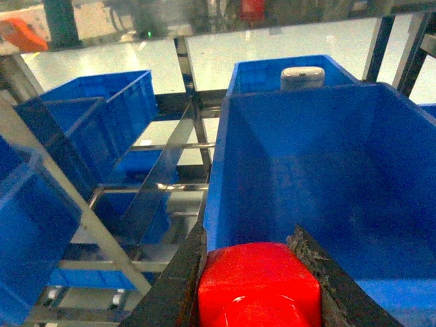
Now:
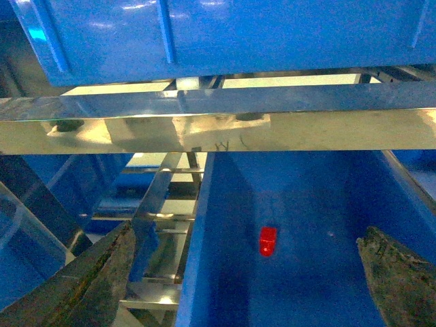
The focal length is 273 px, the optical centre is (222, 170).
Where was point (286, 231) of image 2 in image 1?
[308, 189]
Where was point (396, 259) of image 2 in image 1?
on the gripper
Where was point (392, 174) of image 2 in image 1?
[425, 112]
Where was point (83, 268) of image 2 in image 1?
on the gripper
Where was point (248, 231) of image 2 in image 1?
[268, 192]
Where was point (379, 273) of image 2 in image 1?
on the gripper
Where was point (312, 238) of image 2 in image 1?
[336, 194]
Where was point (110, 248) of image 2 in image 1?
on the gripper
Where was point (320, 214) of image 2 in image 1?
[343, 172]
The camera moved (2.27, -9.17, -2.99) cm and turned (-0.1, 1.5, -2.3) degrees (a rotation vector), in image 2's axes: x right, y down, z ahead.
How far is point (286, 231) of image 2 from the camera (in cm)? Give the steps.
Same point in image 1: (308, 189)
Lens distortion: small
With the camera's turn undone = (308, 189) rotated by (0.1, -1.5, 2.3) degrees = (299, 192)
Parallax in y = 192 - 231 = -39 px
Pixels from centre = 192 - 170 = 22 px
Depth = (focal length × move down - pixels from centre × move ahead) / parallax = (273 × (-9.17) - 22 × (-2.99)) / (-39) = (-2503.41 - (-65.78)) / (-39) = -2437.63 / (-39) = 62.5 cm
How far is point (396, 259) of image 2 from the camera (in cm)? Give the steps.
Same point in image 1: it moves with the camera, so can't triangulate
Depth ≈ 8.1 cm
